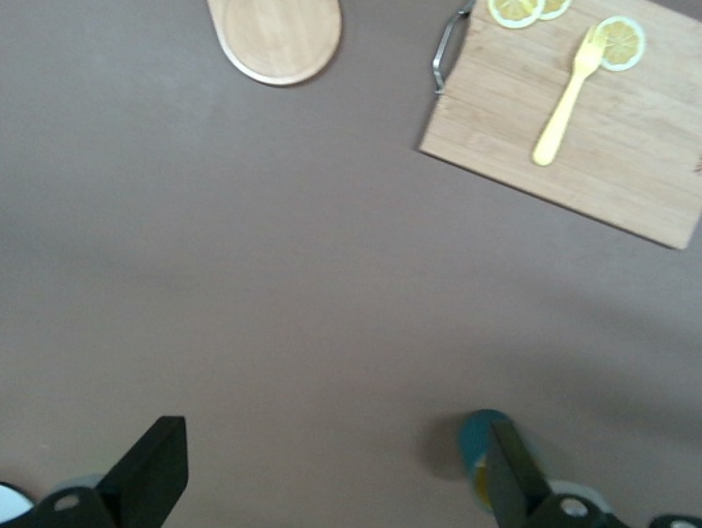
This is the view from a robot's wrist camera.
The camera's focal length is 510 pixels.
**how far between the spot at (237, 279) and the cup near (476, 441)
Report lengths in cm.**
approx. 33.2 cm

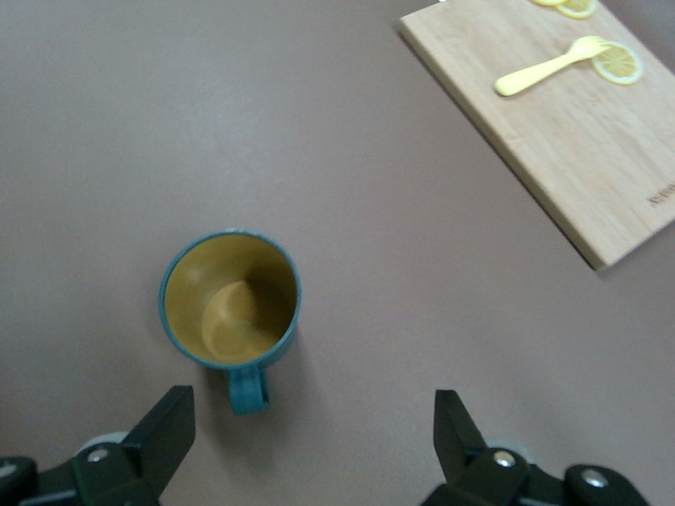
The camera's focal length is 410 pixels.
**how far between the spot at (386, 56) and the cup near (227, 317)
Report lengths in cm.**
approx. 31.8 cm

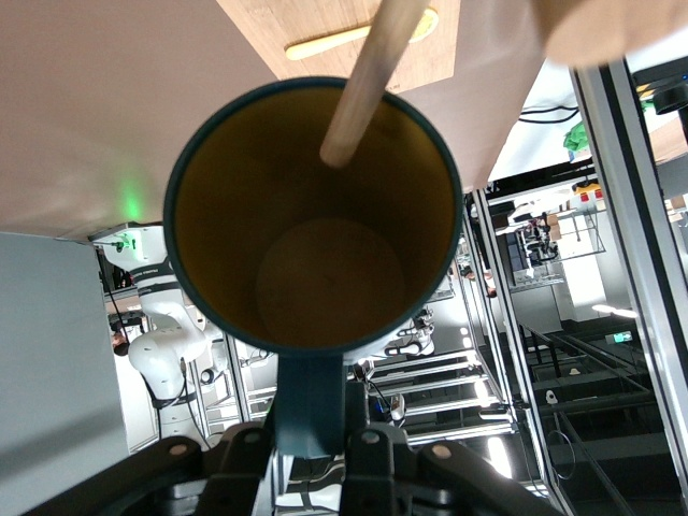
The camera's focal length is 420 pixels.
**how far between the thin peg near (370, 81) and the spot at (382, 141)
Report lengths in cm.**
approx. 3.4 cm

